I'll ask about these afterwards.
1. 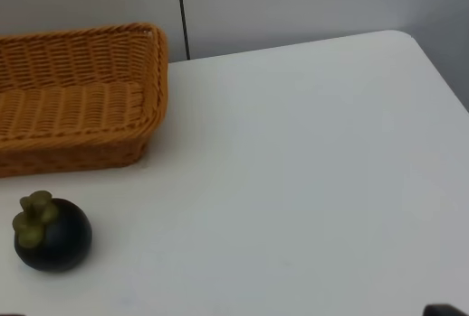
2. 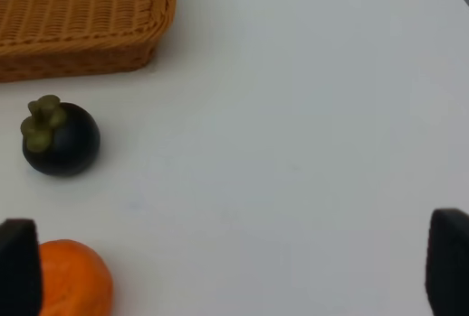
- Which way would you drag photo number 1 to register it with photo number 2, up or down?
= up
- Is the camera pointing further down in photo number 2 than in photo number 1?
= yes
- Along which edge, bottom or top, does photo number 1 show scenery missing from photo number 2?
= top
